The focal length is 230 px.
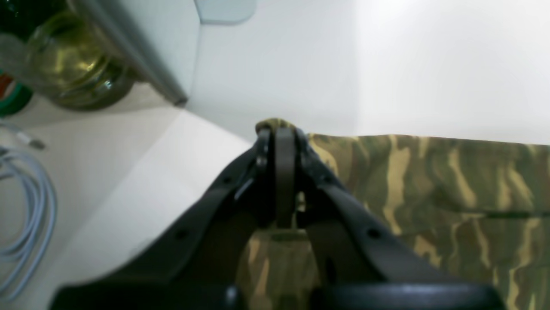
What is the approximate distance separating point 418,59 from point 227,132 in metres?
0.219

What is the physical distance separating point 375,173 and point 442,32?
0.194m

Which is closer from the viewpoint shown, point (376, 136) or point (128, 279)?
point (128, 279)

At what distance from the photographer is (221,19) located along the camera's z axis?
10.89 inches

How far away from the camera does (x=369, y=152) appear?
7.84 inches

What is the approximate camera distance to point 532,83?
0.236m

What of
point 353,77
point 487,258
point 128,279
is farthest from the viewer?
point 353,77

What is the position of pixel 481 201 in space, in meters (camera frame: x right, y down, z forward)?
(0.165, 0.036, 0.189)

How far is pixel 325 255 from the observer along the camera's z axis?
81 mm

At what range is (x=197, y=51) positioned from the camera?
0.859ft

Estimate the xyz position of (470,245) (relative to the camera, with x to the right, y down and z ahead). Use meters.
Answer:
(0.152, 0.070, 0.184)

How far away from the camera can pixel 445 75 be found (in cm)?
24.4

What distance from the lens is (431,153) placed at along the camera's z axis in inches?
7.91

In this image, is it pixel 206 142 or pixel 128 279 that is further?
pixel 206 142

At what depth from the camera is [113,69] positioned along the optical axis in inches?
9.31

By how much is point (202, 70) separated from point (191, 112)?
5.2cm

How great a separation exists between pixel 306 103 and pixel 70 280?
0.271 meters

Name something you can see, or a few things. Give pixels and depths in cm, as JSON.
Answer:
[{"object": "table", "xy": [386, 64], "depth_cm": 25.0}, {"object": "bottle", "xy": [73, 60], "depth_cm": 23.6}, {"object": "t-shirt", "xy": [429, 181], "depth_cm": 19.4}]
